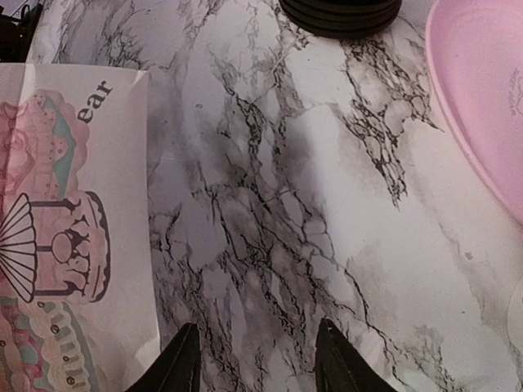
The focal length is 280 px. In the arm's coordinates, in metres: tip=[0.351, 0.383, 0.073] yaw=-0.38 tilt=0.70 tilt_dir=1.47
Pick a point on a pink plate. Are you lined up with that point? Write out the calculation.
Pink plate: at (475, 36)
Spot straight below the gripper: (282, 306)
Gap right in the image ≈ 0.156 m
Gap up in the image ≈ 0.170 m
Image right, in the arm's axes = (cos(yaw), sin(yaw)) = (cos(-0.38), sin(-0.38)) = (0.929, -0.371)
Image up, in the arm's axes = (-sin(yaw), cos(yaw)) = (0.371, 0.929)
Move = gap right × image right + gap up × image up = 0.156 × (0.929, -0.371) + 0.170 × (0.371, 0.929) = (0.208, 0.100) m
Goal = tip + move = (0.351, 0.383) + (0.208, 0.100) = (0.559, 0.483) m
Distance to move = √(0.208² + 0.100²) = 0.231 m
Lined up (within 0.02 m)? 0.231 ≥ 0.02, so no
